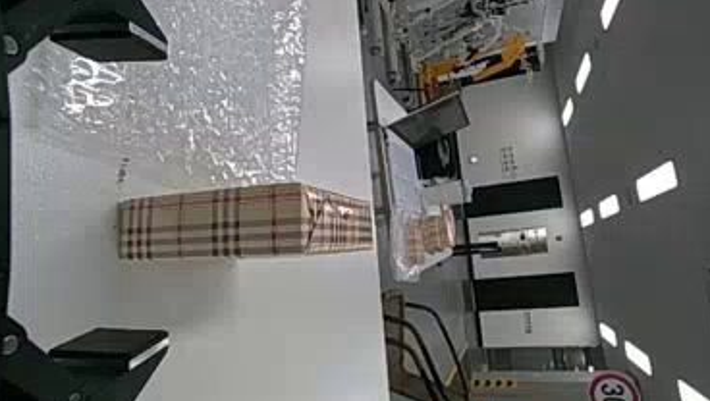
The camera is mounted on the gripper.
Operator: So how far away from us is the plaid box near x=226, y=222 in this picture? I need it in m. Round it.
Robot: 0.2
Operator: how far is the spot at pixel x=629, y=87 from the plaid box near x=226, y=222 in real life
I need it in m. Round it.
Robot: 5.2
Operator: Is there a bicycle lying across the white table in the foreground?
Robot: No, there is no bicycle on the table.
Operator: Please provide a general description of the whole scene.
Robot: The photograph, which appears rotated onto its side, shows a white table holding a plaid-wrapped object and a sheet of shiny, transparent bubbled plastic. Two dark gripper fingers are visible at the left edge. Behind the table is a large indoor space with another work surface, yellow equipment and bright ceiling lights.
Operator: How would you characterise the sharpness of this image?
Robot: The image is somewhat soft and grainy, with limited fine detail in the background.
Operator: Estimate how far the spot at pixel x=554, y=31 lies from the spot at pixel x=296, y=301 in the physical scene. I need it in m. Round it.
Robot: 6.9
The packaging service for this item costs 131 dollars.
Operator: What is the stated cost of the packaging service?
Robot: The stated cost of the packaging service is 131 dollars.
